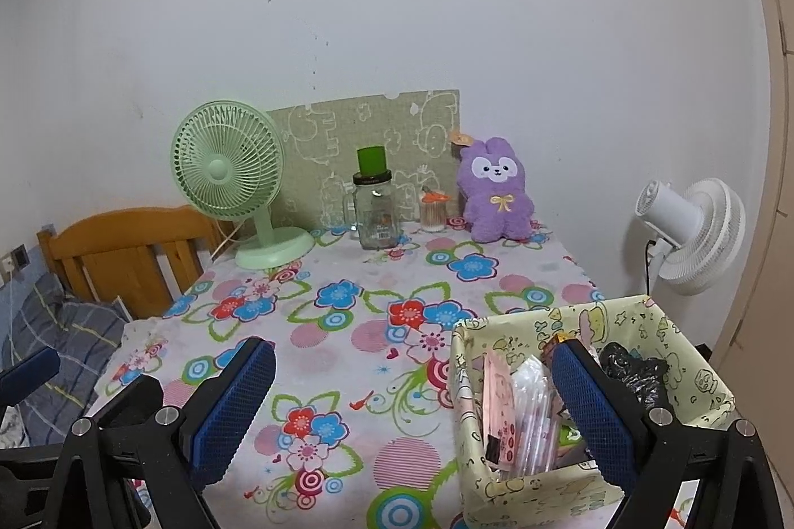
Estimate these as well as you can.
If you edit the photo so the pink packet at (498, 404) and the white fan trade places, would the pink packet at (498, 404) then be on the right or left of the white fan?
[A] left [B] right
B

Which way should the wrist shift in the image, left or right, to go from hovering above the white fan to hovering above the pink packet at (498, 404)?
[A] right [B] left
B

In a y-up frame laid over the photo, is the y component of the offset vector from the pink packet at (498, 404) toward the purple plush bunny negative or positive?
[A] positive [B] negative
A

When a scanner sweeps this picture from top to bottom, does it reach the purple plush bunny later than the pink packet at (498, 404)?
[A] yes [B] no
B

